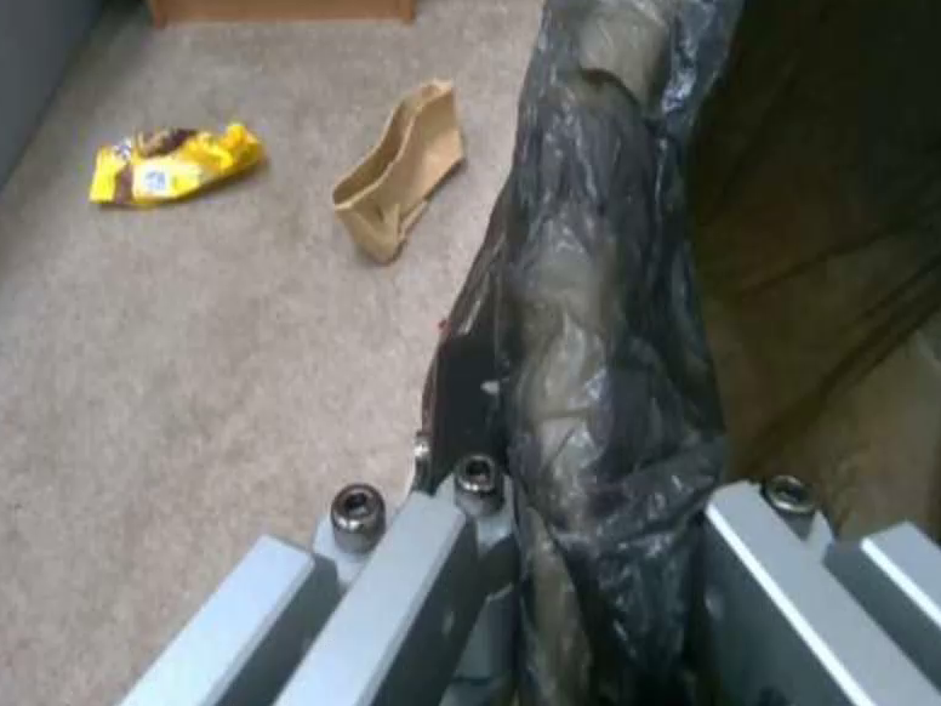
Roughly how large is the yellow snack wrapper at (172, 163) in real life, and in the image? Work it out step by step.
Physical size ≈ 19.0 cm
Edges: (92, 179), (263, 147)
Size in pixels = √((263 - 92)² + (179 - 147)²) = 174 px
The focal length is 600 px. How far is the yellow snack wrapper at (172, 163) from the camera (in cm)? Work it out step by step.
Depth = focal length · physical size / size in pixels = 600 · 19.0 / 174 = 65.5 cm
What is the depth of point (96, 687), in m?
0.393
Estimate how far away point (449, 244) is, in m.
0.613
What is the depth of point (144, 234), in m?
0.642
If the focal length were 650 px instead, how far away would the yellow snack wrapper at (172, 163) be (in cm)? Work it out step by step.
Depth = focal length · physical size / size in pixels = 650 · 19.0 / 174 = 71.0 cm
